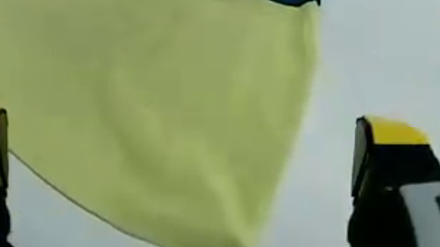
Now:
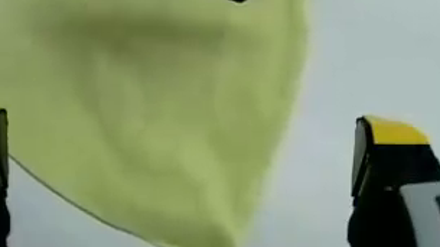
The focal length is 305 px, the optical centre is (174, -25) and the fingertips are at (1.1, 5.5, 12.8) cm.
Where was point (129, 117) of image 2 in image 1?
[143, 128]
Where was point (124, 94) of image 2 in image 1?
[138, 106]
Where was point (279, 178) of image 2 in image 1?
[288, 189]
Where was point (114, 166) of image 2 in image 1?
[128, 175]
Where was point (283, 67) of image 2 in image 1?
[291, 85]
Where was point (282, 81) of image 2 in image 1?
[290, 97]
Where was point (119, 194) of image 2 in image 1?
[133, 201]
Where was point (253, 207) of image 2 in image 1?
[264, 216]
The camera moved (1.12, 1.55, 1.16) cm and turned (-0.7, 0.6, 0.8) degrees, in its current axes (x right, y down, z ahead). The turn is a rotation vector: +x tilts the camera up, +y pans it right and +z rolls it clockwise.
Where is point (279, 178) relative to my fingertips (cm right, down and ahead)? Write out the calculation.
Same point in image 1: (288, 189)
Lens distortion: too large to triangulate
Depth by eye ≈ 14.4 cm
Right of the camera ≈ 6.2 cm
Down from the camera ≈ 12.0 cm
From the fingertips = (right, down, depth) - fingertips = (6.2, 12.0, 14.4) - (1.1, 5.5, 12.8) = (5.1, 6.5, 1.6) cm
Between the fingers? no
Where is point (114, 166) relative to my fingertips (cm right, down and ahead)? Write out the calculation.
Same point in image 1: (128, 175)
Lens distortion: too large to triangulate
Depth by eye ≈ 15.6 cm
Right of the camera ≈ -3.6 cm
Down from the camera ≈ 11.6 cm
From the fingertips = (right, down, depth) - fingertips = (-3.6, 11.6, 15.6) - (1.1, 5.5, 12.8) = (-4.7, 6.1, 2.8) cm
Between the fingers? no
